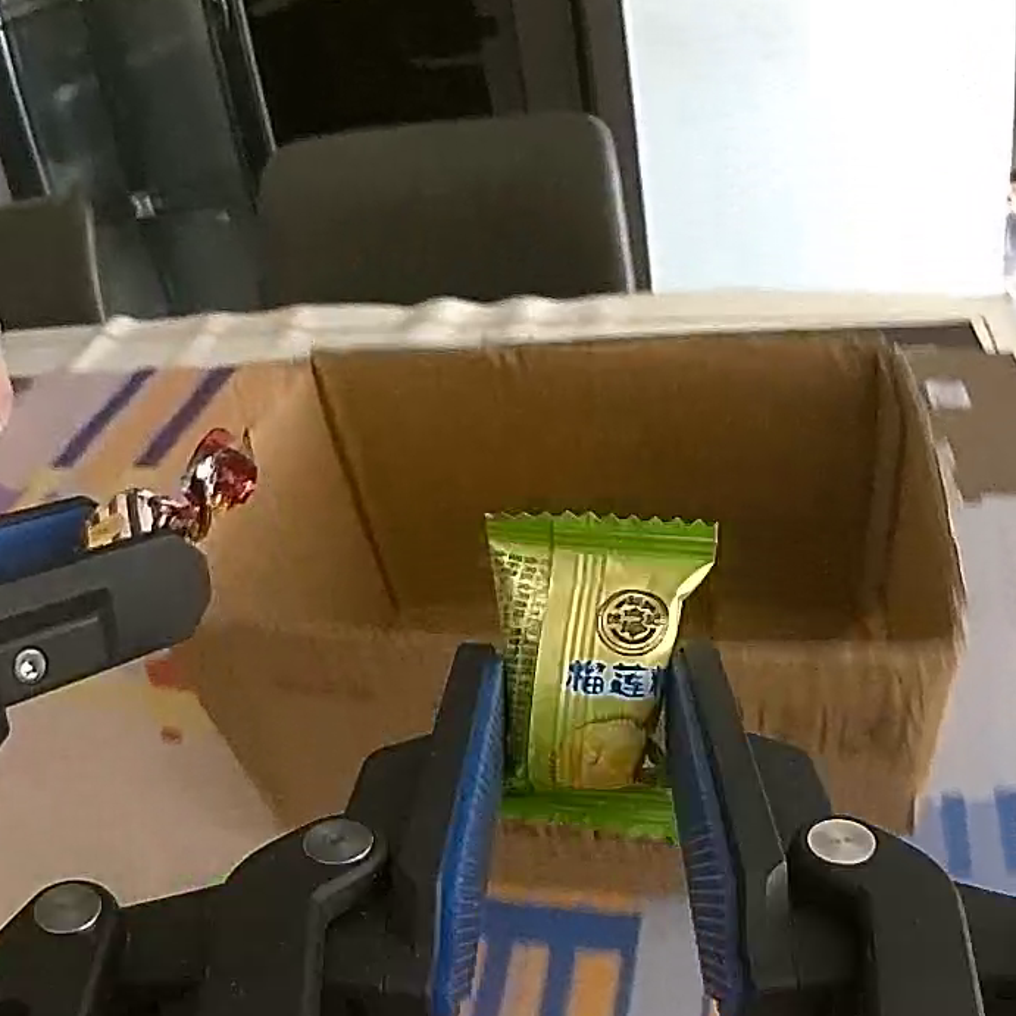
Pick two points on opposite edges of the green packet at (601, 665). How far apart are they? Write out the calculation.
Actual size ≈ 3.7 cm
Endpoints: (601, 516), (601, 793)
Size in the image = 793 - 516 = 277 px
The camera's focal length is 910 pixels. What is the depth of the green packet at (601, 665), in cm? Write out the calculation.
Distance = focal length * actual size / size in the image = 910 * 3.7 / 277 = 12.2 cm
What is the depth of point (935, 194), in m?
1.34
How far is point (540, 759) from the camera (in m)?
0.11
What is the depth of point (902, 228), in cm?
138.2
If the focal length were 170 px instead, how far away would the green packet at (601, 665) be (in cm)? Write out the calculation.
Distance = focal length * actual size / size in the image = 170 * 3.7 / 277 = 2.3 cm
